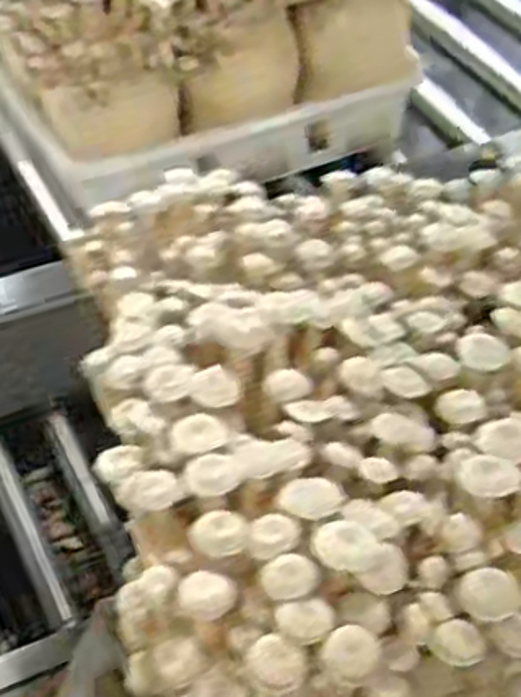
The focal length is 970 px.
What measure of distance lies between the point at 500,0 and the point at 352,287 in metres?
1.170

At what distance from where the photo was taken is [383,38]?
3.929ft

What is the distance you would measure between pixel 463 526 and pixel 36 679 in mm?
1034

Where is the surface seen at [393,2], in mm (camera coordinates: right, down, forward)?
(156, -386, 1172)

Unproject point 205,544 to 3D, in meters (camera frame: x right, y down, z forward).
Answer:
(-0.027, 0.099, 0.481)

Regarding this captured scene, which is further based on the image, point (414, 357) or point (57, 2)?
point (57, 2)

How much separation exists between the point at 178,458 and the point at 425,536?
14.4 cm

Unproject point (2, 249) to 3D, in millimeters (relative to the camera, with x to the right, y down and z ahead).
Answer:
(-370, -134, 1507)

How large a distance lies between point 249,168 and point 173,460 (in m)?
0.732

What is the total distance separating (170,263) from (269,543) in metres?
0.307

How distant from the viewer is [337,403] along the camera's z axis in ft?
1.930

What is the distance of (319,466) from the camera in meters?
0.541

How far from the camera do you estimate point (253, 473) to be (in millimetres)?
517

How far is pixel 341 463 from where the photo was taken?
0.546 m

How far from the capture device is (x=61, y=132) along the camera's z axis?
3.722 feet

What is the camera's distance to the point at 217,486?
0.501 meters

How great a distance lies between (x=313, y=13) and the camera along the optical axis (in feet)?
3.802

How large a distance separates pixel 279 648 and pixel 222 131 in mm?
837

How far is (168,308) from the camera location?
67.9 cm
